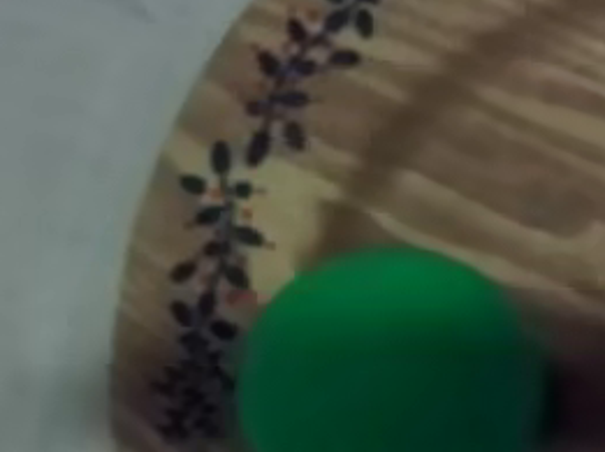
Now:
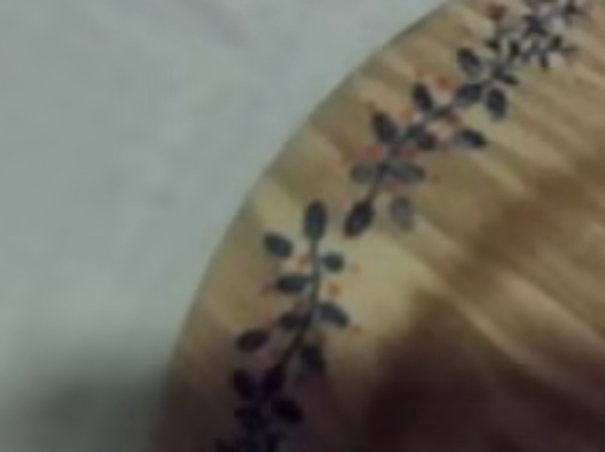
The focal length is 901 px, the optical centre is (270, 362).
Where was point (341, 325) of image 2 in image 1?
[258, 244]
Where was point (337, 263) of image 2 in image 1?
[245, 190]
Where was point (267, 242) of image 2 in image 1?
[183, 183]
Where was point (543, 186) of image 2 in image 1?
[419, 88]
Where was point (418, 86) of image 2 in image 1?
[292, 22]
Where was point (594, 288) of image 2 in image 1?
[482, 170]
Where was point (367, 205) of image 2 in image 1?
[264, 134]
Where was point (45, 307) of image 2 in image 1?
[7, 279]
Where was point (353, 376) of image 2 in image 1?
[274, 286]
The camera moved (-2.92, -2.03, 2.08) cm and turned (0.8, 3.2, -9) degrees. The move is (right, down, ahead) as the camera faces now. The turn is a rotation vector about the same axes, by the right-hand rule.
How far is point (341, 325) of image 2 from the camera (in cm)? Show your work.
In image 1: (258, 244)
Lens distortion: small
With the camera's turn undone = (258, 244) rotated by (-0.8, -3.2, 9) degrees = (225, 252)
Parallax in x = 225 - 341 = -116 px
Pixels from centre = 225 - 270 = -45 px
Depth = (focal length · move right - pixels from centre · move ahead) / parallax = (901 · (-2.92) - (-45) · 2.08) / (-116) = (-2630.92 - (-93.6)) / (-116) = -2537.32 / (-116) = 21.9 cm
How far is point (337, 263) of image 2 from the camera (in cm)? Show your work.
In image 1: (245, 190)
Lens distortion: small
With the camera's turn undone = (245, 190) rotated by (-0.8, -3.2, 9) degrees = (221, 197)
Parallax in x = 221 - 337 = -116 px
Pixels from centre = 221 - 270 = -49 px
Depth = (focal length · move right - pixels from centre · move ahead) / parallax = (901 · (-2.92) - (-49) · 2.08) / (-116) = (-2630.92 - (-101.92)) / (-116) = -2529 / (-116) = 21.8 cm
